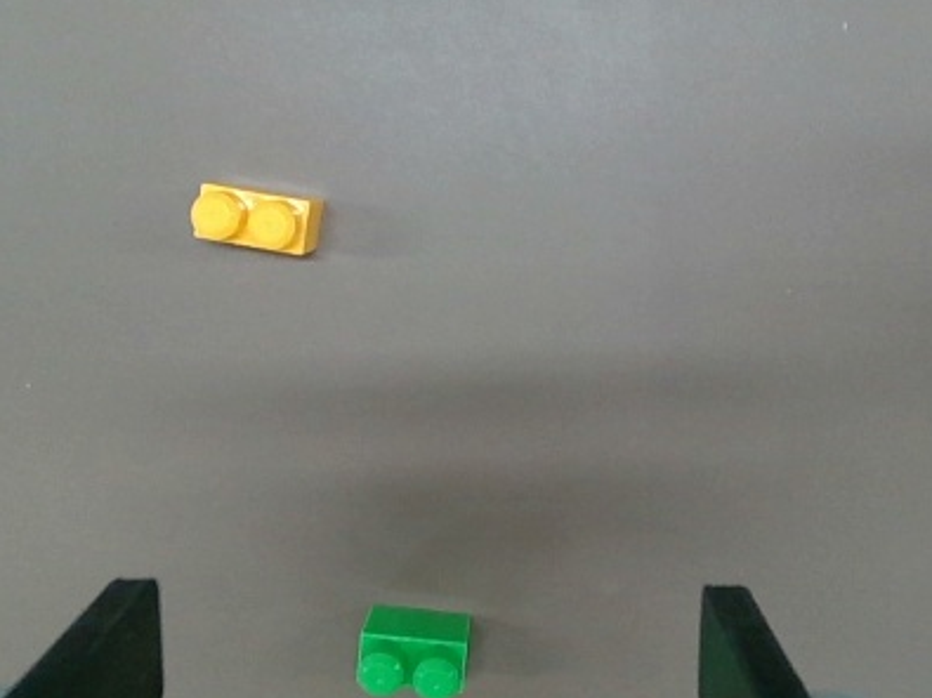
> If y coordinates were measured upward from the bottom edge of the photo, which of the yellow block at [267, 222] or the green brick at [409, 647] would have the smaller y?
the green brick
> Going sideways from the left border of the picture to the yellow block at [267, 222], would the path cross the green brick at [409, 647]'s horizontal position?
no
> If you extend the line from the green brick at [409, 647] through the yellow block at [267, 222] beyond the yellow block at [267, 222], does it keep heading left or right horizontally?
left
